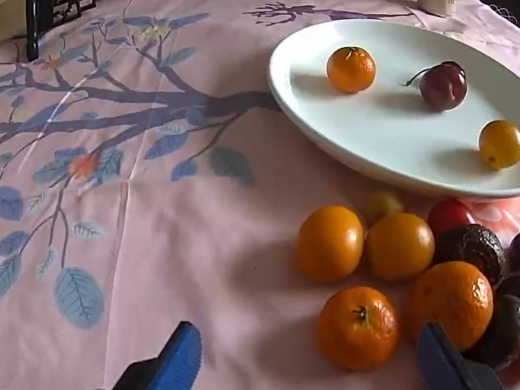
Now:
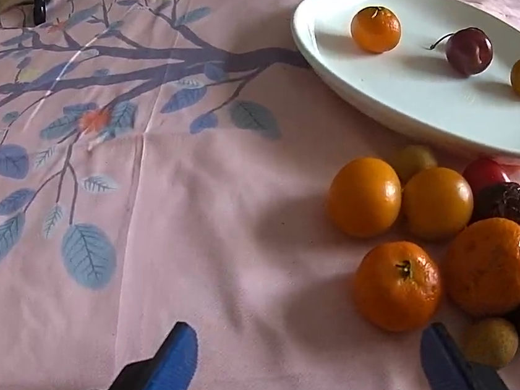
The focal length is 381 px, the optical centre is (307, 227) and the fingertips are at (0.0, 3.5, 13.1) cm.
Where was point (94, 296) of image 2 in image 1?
[84, 335]
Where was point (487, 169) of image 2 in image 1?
[452, 210]
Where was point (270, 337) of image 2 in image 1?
[241, 375]
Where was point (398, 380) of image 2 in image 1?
out of view
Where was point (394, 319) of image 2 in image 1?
[353, 360]
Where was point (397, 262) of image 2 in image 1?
[354, 308]
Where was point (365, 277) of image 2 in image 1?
[327, 320]
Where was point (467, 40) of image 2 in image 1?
[440, 76]
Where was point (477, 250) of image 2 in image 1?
[433, 294]
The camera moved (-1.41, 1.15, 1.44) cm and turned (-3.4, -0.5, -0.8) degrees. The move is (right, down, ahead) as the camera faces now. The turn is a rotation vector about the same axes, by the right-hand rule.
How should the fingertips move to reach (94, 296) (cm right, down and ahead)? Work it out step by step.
In image 1: (84, 335)
Lens distortion: too large to triangulate
Estimated depth ≈ 15.0 cm
Right of the camera ≈ -9.6 cm
Down from the camera ≈ 3.1 cm
From the fingertips = (right, down, depth) − fingertips = (-9.6, 3.1, 15.0) − (0.0, 3.5, 13.1) = (-9.6, -0.4, 1.9) cm
If I closed now, would that point be between the fingertips? no
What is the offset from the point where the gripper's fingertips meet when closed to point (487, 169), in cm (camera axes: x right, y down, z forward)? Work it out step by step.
In image 1: (452, 210)
Lens distortion: too large to triangulate
Estimated depth ≈ 18.9 cm
Right of the camera ≈ 9.8 cm
Down from the camera ≈ -3.2 cm
From the fingertips = (right, down, depth) − fingertips = (9.8, -3.2, 18.9) − (0.0, 3.5, 13.1) = (9.8, -6.7, 5.8) cm
If I closed now, would that point be between the fingertips? no
